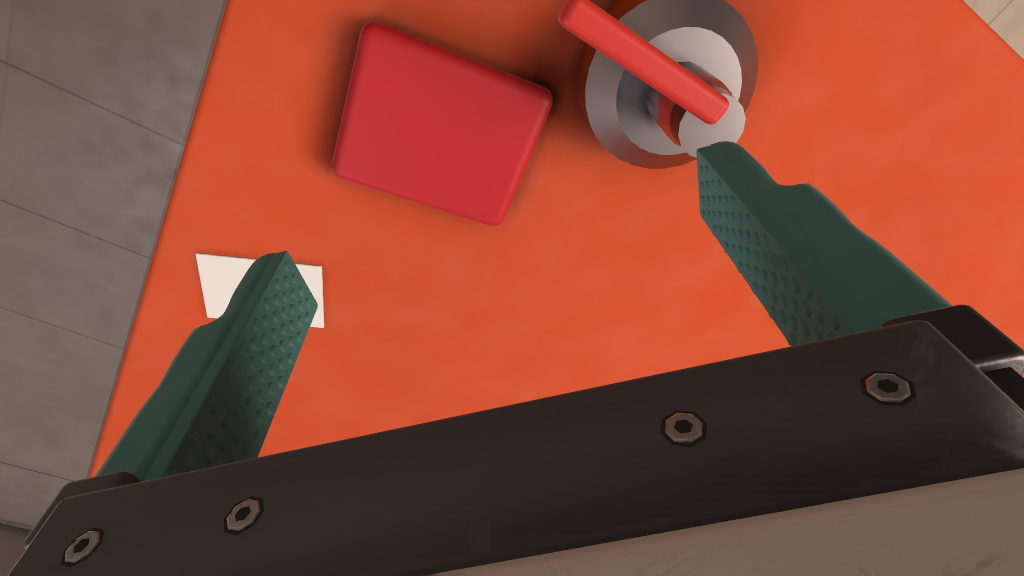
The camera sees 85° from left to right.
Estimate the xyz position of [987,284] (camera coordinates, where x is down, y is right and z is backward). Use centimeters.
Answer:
(-0.3, 39.5, -46.2)

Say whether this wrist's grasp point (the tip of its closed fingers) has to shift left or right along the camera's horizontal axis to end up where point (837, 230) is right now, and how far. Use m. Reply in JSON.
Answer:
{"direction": "right", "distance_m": 0.063}

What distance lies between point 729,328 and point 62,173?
1.278 metres

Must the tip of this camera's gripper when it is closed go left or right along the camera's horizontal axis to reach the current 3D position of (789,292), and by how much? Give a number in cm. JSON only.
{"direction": "right", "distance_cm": 5.6}

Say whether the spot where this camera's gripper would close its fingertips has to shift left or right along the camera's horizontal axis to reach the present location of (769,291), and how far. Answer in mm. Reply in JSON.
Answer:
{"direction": "right", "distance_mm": 56}

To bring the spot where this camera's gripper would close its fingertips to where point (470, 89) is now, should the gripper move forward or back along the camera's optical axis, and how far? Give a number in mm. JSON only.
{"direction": "forward", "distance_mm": 181}

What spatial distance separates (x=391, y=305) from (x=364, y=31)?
20.6cm

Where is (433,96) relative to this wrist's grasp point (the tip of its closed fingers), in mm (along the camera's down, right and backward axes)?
(-100, -42, -182)

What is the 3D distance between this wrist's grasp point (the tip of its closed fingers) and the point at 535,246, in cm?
27.0

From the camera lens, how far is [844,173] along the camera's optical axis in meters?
0.398

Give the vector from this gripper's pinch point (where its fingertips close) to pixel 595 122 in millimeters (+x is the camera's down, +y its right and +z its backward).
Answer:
(-83, 54, -177)

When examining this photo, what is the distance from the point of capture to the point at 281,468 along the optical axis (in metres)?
0.068

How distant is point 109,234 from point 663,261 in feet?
4.063

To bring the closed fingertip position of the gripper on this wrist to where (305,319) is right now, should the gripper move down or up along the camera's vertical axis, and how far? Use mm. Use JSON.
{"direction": "down", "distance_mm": 24}

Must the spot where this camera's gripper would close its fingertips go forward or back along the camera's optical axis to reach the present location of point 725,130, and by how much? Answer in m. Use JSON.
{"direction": "forward", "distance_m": 0.116}

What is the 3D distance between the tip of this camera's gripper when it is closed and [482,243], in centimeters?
26.6

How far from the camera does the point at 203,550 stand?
0.061 metres

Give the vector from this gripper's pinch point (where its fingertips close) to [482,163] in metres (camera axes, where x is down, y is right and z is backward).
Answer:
(-0.065, -0.014, -0.208)

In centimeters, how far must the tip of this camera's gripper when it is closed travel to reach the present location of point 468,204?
22.9

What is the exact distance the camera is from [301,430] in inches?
20.55
